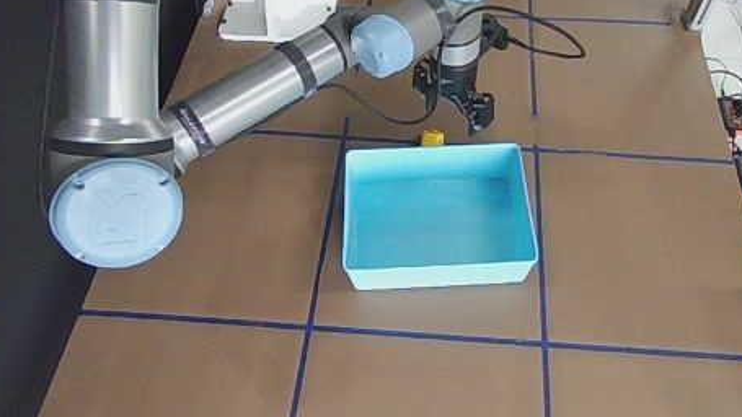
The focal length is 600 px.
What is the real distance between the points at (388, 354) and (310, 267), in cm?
21.3
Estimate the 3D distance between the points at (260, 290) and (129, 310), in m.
0.223
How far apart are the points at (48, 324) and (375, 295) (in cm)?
61.2
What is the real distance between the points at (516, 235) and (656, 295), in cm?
26.4
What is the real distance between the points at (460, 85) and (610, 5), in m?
0.750
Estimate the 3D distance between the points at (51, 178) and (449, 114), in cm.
76.3
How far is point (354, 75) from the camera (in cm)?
135.5
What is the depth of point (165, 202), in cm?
60.2
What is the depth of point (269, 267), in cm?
108.6
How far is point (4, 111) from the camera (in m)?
0.925
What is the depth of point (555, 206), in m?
1.160
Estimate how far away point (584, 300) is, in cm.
105.3
